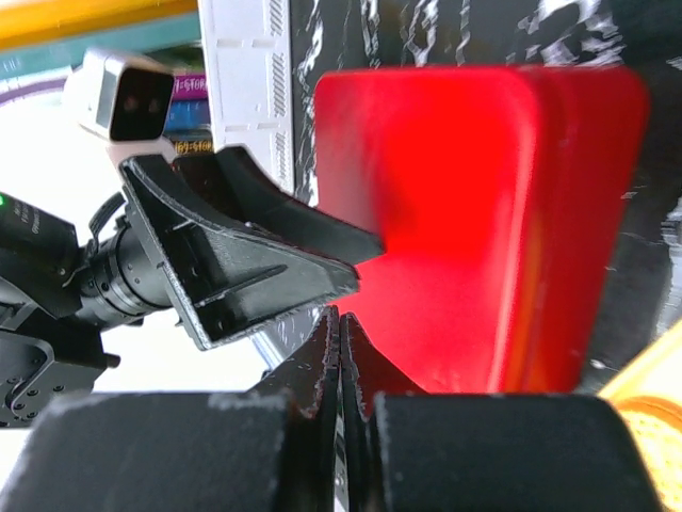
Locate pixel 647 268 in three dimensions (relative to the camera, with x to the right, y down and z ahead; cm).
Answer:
(13.8, 0.3, 18.8)

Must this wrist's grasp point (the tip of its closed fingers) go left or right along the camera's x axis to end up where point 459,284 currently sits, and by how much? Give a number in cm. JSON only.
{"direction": "right", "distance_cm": 5.6}

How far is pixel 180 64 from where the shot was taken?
410 mm

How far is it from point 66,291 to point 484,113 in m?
0.244

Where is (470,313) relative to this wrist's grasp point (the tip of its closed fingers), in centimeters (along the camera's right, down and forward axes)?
(6.0, 0.5, 4.6)

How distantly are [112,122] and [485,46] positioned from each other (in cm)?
20.8

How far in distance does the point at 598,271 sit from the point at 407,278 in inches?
3.64

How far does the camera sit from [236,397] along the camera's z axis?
0.034 m

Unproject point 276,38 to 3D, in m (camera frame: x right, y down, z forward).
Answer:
(-0.070, -0.226, 0.424)

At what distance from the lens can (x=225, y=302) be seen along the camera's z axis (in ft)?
0.710

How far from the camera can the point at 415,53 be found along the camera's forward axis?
28.3 cm

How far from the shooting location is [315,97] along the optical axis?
10.94 inches

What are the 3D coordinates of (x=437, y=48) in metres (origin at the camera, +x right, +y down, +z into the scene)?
(0.059, -0.136, 0.265)

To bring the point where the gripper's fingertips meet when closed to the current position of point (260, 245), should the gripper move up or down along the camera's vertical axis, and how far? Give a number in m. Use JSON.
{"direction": "up", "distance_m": 0.026}

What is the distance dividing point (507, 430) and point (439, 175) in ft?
0.559

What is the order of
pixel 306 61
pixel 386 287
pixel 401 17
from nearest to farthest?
pixel 386 287, pixel 401 17, pixel 306 61

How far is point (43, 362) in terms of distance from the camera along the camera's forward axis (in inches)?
9.99

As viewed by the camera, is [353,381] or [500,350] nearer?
[353,381]

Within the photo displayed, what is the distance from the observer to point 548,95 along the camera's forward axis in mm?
146

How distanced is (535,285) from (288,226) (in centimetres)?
15.1

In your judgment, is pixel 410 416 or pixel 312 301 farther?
pixel 312 301

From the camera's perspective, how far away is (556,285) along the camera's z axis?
0.596ft

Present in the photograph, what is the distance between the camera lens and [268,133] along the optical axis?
0.463 m

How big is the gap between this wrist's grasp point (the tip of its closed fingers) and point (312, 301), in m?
0.057

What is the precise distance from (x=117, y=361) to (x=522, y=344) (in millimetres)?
263

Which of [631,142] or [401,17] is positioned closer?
[631,142]

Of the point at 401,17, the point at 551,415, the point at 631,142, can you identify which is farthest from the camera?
the point at 401,17
